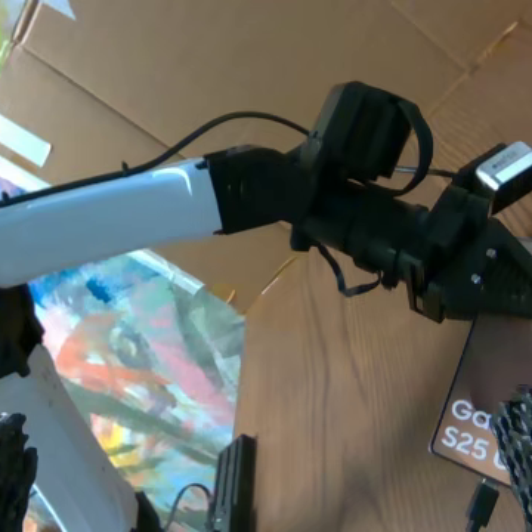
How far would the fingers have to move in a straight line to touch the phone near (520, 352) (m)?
0.283 m
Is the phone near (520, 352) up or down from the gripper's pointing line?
down
